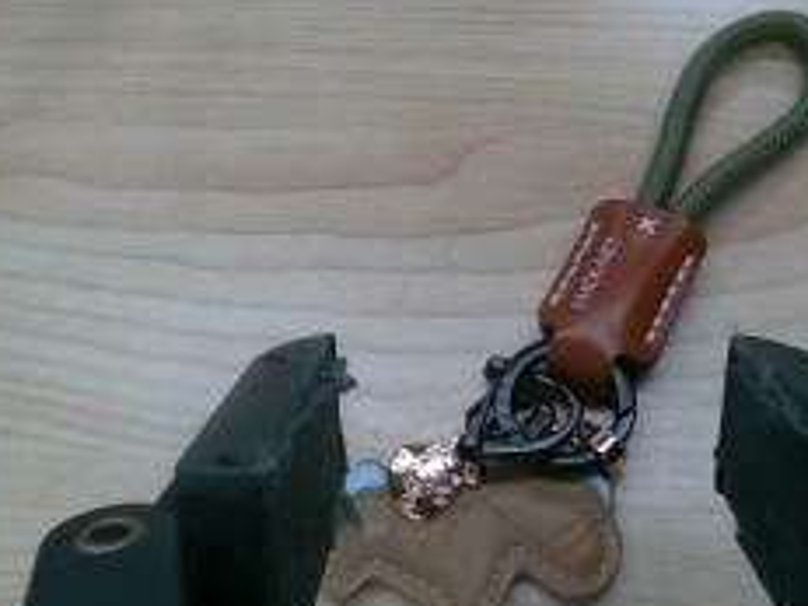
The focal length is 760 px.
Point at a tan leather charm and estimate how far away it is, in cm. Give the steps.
Position in the image: (617, 288)
Edge pixels: (573, 384), (660, 212)
Size in pixels = sqrt((660 - 573)^2 + (384 - 212)^2) = 193 px
Actual size: about 3.9 cm
Distance from the camera = focal length * actual size / size in pixels = 760 * 3.9 / 193 = 15.4 cm
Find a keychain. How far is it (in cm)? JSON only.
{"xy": [484, 502], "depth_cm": 14.5}
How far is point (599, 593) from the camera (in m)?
0.141
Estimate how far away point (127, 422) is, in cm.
16.8
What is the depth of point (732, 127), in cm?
17.5
